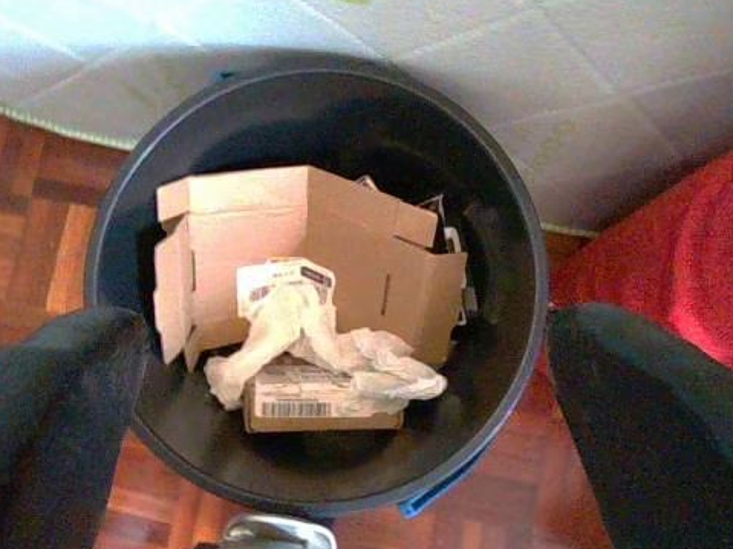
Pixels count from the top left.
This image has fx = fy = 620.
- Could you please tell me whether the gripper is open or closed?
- The gripper is open, with its two dark fingers spread wide apart.
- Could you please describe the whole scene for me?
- The camera looks down into a round black bin that holds opened cardboard packaging, a box with a barcode label and some crumpled whitish material. The bin stands on a reddish-brown wooden floor beside a pale surface with a tile-like pattern, and something red is on the right. Two dark gripper fingers reach in from the left and right edges.
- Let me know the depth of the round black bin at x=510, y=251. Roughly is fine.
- The photo places the round black bin at x=510, y=251 at a depth of 440 millimeters.
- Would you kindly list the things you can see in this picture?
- I can see a round black bin, flattened cardboard, a small box with a barcode label, crumpled white material, a wooden floor, a pale tiled-pattern surface, something red and two dark gripper fingers.
